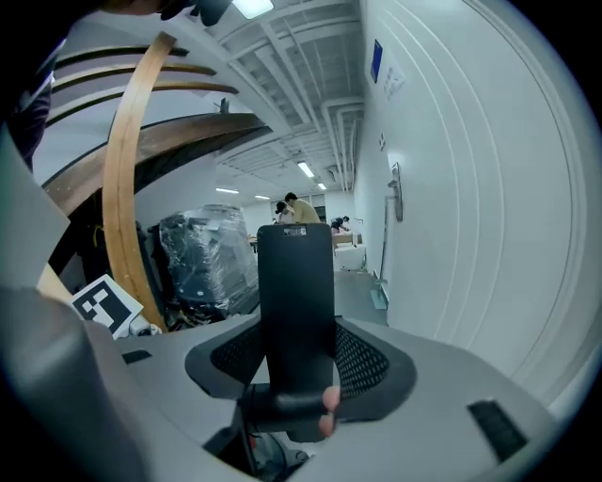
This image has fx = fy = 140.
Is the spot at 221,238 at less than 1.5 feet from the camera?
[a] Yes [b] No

b

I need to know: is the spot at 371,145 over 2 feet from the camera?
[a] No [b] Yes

b

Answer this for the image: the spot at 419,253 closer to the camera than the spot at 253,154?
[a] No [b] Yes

b

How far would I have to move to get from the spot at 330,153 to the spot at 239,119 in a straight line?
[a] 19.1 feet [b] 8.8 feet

b

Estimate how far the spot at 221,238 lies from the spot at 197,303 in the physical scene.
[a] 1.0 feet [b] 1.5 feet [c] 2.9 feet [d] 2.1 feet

d

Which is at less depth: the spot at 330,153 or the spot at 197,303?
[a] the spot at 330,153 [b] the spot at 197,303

b

